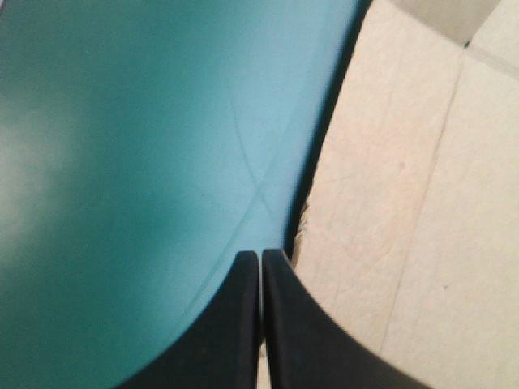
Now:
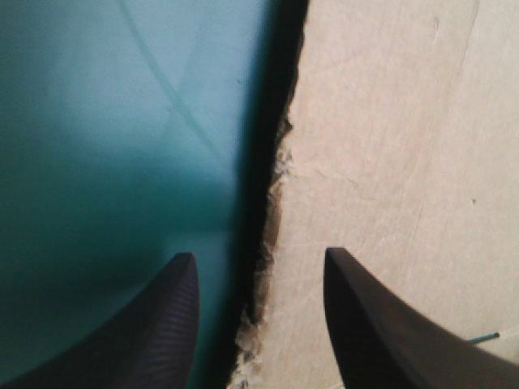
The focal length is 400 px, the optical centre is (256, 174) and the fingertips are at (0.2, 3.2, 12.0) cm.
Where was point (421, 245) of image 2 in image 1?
[400, 308]
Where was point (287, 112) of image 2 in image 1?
[305, 198]
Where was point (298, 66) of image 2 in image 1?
[313, 178]
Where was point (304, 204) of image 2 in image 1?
[313, 250]
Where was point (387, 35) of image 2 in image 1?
[366, 169]
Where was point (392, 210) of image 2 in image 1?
[374, 273]
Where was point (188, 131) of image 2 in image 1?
[260, 203]
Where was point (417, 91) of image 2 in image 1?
[388, 202]
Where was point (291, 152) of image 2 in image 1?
[307, 220]
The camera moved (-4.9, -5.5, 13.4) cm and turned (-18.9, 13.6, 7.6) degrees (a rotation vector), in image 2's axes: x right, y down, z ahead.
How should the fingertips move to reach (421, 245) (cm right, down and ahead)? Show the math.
In image 1: (400, 308)
Lens distortion: small
With the camera's turn undone = (400, 308) rotated by (18.9, -13.6, -7.6) degrees = (301, 156)
Parallax in x = 301 − 421 = -120 px
Pixels from centre = 301 − 256 = 45 px
Depth = (focal length × move right − pixels from centre × move ahead) / parallax = (400 × (-4.9) − 45 × 13.4) / (-120) = (-1960 − 603) / (-120) = -2563 / (-120) = 21.4 cm
Right of the camera = (x − centre x) × depth / focal length = (421 − 256) × 21.4 / 400 = 8.8 cm
Down from the camera = (y − centre y) × depth / focal length = (245 − 174) × 21.4 / 400 = 3.8 cm
Offset = (right, down, depth) − fingertips = (8.8, 3.8, 21.4) − (0.2, 3.2, 12.0) = (8.6, 0.6, 9.4) cm
If I closed now, would that point be between the fingertips? no
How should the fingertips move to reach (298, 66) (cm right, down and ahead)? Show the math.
In image 1: (313, 178)
Lens distortion: small
With the camera's turn undone = (313, 178) rotated by (18.9, -13.6, -7.6) degrees = (208, 40)
Parallax in x = 208 − 298 = -90 px
Pixels from centre = 208 − 256 = -48 px
Depth = (focal length × move right − pixels from centre × move ahead) / parallax = (400 × (-4.9) − (-48) × 13.4) / (-90) = (-1960 − (-643.2)) / (-90) = -1316.8 / (-90) = 14.6 cm
Right of the camera = (x − centre x) × depth / focal length = (298 − 256) × 14.6 / 400 = 1.5 cm
Down from the camera = (y − centre y) × depth / focal length = (66 − 174) × 14.6 / 400 = -3.9 cm
Offset = (right, down, depth) − fingertips = (1.5, -3.9, 14.6) − (0.2, 3.2, 12.0) = (1.3, -7.1, 2.6) cm
If I closed now, would that point be between the fingertips? no
